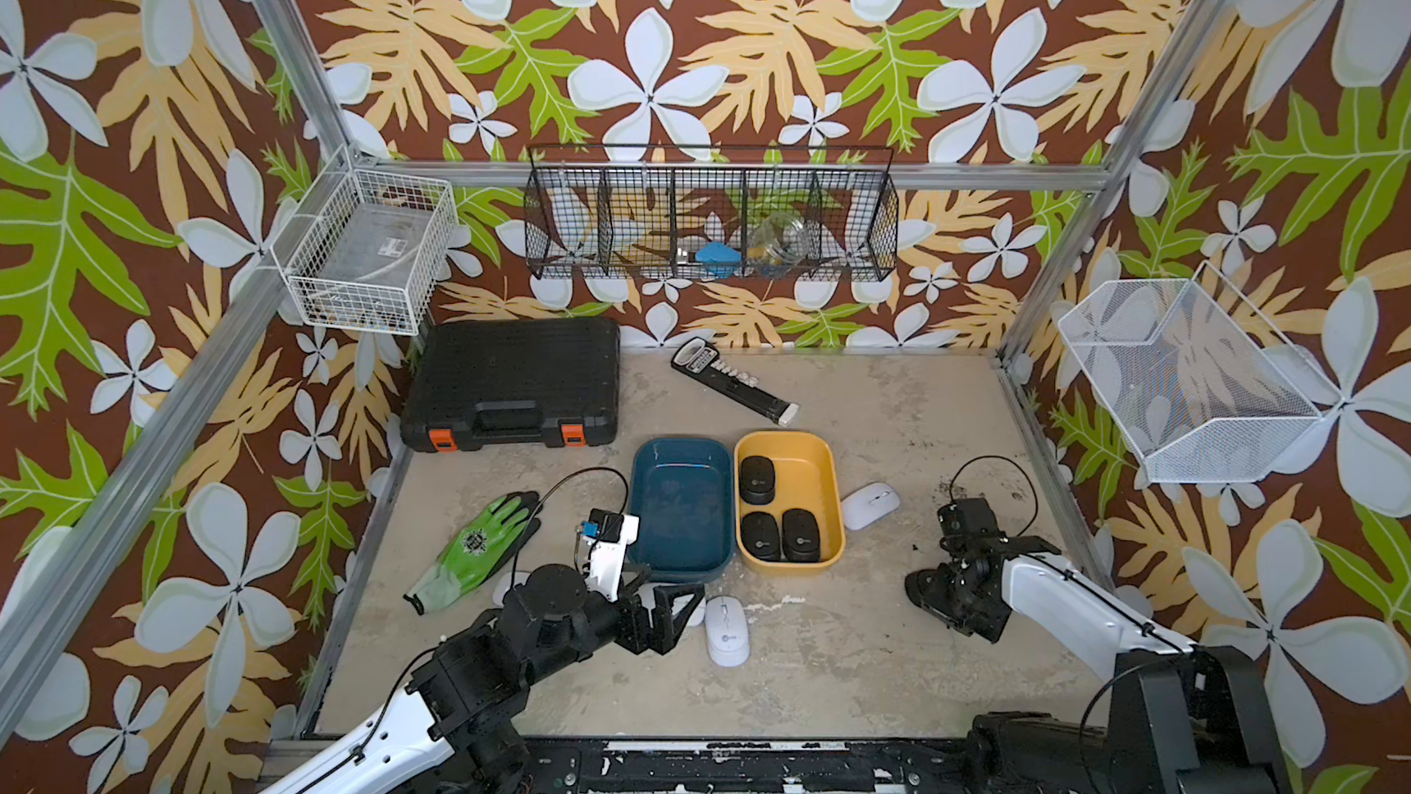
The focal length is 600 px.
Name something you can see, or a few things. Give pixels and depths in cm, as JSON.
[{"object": "black mouse", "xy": [757, 472], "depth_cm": 102.2}, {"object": "black mouse in yellow box", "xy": [760, 537], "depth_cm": 93.7}, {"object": "black mouse", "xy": [799, 532], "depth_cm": 94.9}, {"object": "yellow plastic storage box", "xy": [788, 516], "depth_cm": 97.4}, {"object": "teal plastic storage box", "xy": [682, 484], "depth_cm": 103.5}, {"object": "blue lid in basket", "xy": [720, 258], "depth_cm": 96.5}]
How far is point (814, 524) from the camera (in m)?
0.964
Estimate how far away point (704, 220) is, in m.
0.998
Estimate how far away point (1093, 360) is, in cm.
101.9
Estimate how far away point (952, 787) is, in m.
0.747
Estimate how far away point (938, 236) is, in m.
1.058
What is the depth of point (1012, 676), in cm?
82.9
